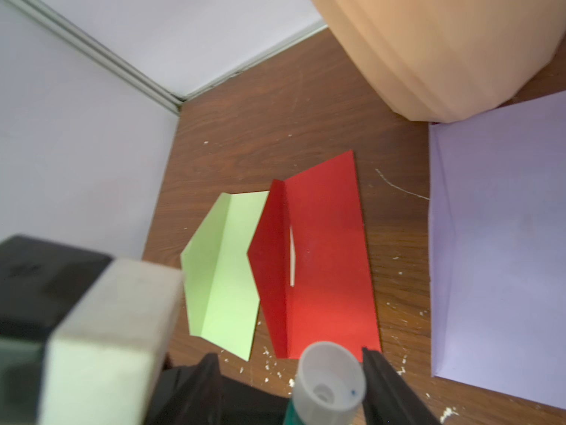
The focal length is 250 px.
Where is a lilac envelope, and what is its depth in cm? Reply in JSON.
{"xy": [525, 251], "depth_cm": 20.7}
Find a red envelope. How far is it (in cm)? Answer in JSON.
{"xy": [323, 262], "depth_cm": 31.5}
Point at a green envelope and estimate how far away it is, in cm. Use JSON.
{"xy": [219, 282], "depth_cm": 41.9}
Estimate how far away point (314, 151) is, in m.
0.369
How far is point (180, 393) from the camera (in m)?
0.078
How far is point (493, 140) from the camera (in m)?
0.230
